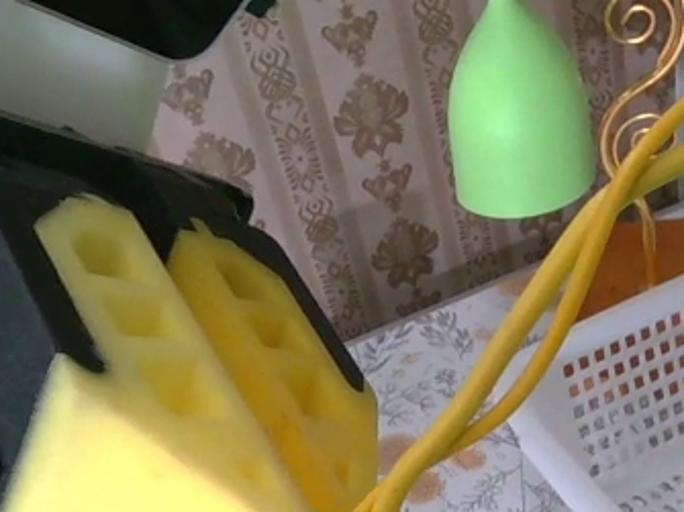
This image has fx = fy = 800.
- What's the depth to point (194, 468)?
- 8.5 centimeters.
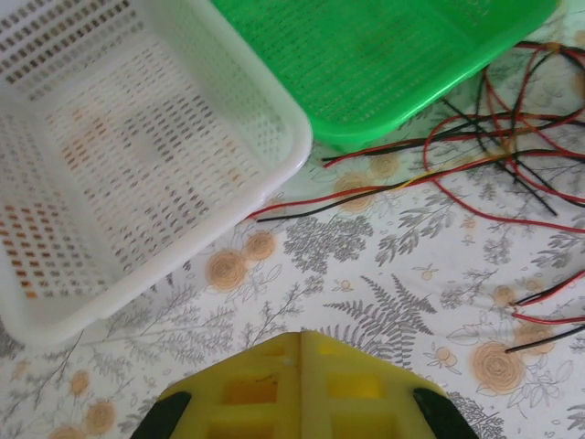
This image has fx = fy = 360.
- What's the depth to point (503, 283)?
- 30.9 centimeters.
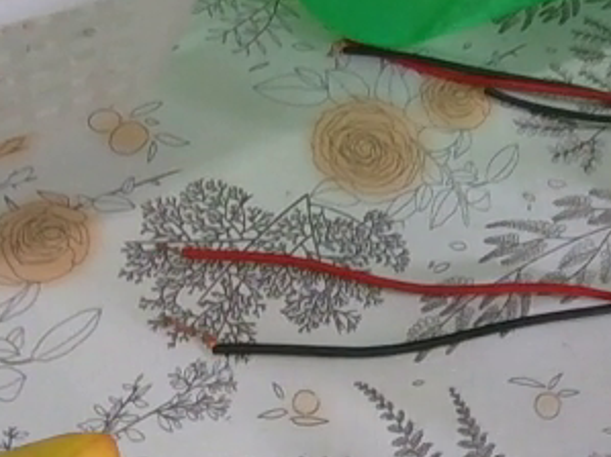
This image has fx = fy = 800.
- What's the depth to point (509, 43)?
- 30.5 centimeters.
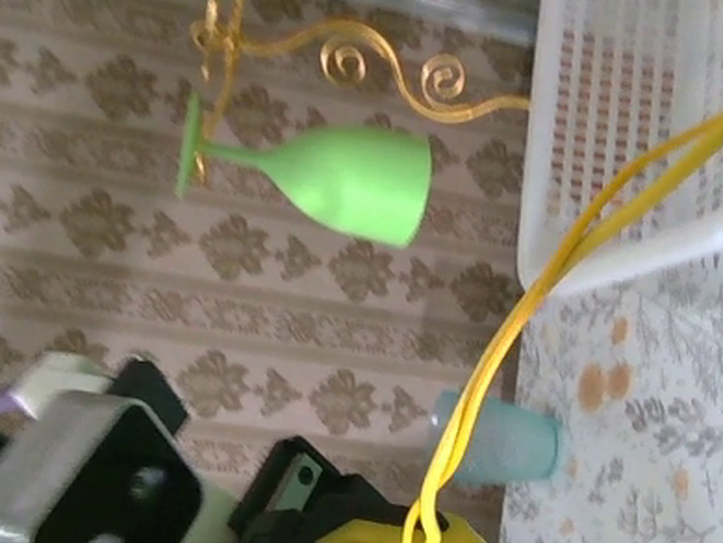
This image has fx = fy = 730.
- What's the depth to point (479, 173)?
- 82.4 centimeters.
